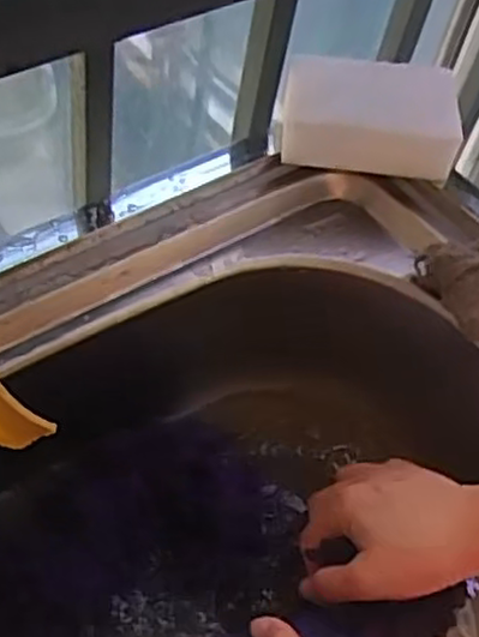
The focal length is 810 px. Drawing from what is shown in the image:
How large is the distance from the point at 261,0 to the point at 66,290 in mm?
196

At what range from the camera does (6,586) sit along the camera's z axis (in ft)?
1.47

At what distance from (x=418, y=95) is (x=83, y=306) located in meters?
0.25

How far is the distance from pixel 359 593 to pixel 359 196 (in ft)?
0.84

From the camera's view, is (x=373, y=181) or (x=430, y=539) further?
(x=373, y=181)

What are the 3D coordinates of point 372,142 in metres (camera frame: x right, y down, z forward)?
(0.079, -0.104, 0.514)

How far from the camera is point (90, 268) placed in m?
0.47

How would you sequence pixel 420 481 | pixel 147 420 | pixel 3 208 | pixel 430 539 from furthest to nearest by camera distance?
pixel 3 208 → pixel 147 420 → pixel 420 481 → pixel 430 539

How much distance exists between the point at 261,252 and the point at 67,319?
131mm

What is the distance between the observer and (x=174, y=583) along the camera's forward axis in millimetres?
476

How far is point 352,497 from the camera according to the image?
0.44m

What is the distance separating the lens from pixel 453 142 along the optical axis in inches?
20.21

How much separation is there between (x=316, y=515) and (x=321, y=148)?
22.3 cm

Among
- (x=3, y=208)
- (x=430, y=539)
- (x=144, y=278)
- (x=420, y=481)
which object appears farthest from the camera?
(x=3, y=208)

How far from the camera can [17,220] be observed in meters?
1.60

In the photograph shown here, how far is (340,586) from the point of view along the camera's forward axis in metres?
0.42

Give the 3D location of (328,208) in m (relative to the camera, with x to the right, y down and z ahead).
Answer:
(0.056, -0.070, 0.546)

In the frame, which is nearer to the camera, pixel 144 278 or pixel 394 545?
pixel 394 545

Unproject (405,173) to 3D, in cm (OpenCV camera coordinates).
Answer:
(10.1, -8.7, 52.6)

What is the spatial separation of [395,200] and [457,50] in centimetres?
44.3

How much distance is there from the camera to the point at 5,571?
45.6cm

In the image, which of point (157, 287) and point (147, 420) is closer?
point (157, 287)

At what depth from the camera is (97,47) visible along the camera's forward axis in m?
0.43
